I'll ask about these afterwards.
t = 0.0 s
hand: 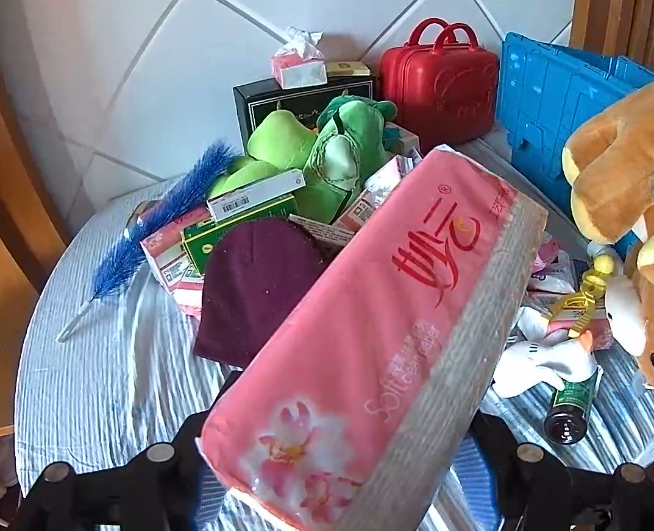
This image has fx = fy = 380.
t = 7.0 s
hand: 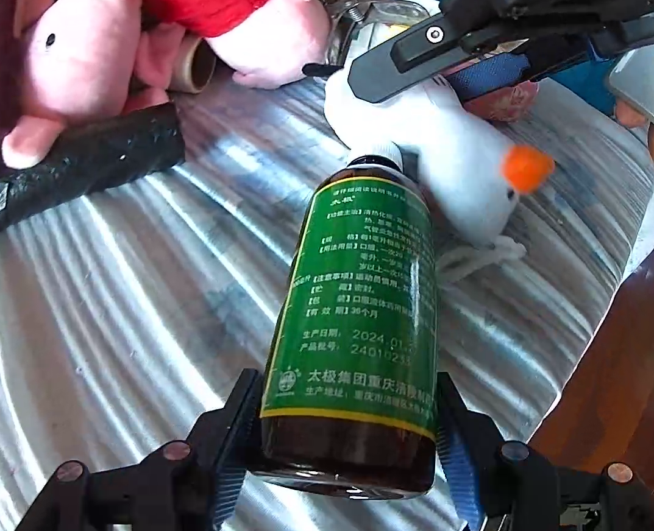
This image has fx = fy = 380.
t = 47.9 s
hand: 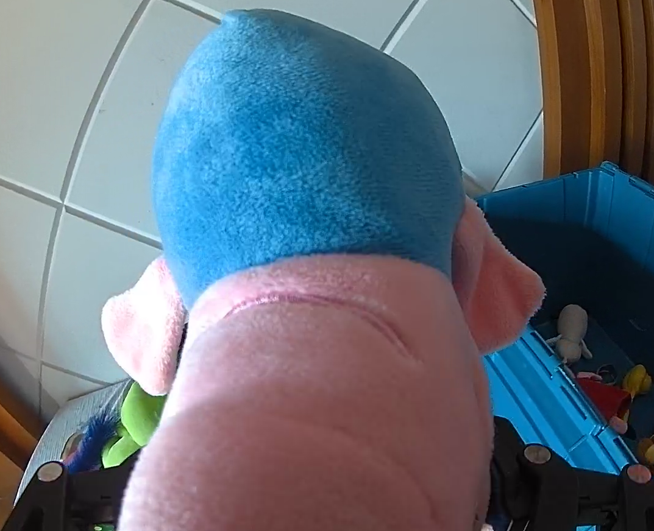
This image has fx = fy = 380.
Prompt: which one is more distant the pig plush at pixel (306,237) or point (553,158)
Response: point (553,158)

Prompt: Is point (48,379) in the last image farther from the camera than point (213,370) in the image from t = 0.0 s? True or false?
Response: true

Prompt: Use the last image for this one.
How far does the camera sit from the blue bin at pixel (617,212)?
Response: approximately 18.8 in

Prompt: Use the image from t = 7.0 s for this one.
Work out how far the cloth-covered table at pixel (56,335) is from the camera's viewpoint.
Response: approximately 5.0 in

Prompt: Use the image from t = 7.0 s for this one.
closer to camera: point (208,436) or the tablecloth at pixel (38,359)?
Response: point (208,436)

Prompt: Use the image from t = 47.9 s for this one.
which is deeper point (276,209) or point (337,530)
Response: point (276,209)

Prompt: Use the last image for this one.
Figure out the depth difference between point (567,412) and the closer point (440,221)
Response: approximately 5.2 in

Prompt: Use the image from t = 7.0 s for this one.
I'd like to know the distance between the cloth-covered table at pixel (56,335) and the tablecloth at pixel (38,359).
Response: approximately 0.5 in

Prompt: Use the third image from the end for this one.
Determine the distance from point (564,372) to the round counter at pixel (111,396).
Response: approximately 21.5 in

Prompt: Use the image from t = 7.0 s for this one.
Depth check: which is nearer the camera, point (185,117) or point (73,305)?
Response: point (73,305)

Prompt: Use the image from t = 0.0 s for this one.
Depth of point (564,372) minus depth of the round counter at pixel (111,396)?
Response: approximately -3.9 in

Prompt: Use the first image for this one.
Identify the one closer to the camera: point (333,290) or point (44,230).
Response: point (333,290)

